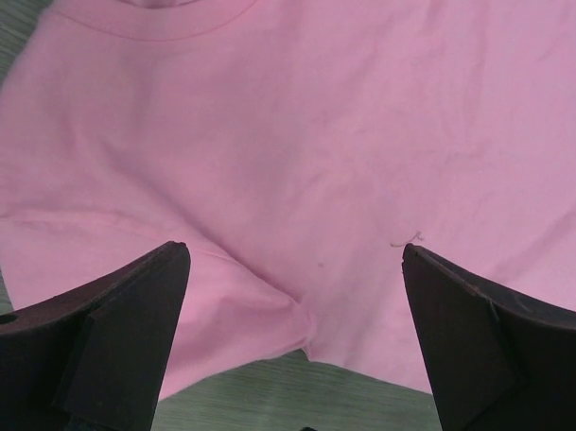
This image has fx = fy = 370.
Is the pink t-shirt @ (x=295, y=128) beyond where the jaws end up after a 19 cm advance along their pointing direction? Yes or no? No.
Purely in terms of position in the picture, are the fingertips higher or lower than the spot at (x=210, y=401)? Higher.
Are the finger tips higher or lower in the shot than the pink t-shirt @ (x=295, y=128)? Lower.
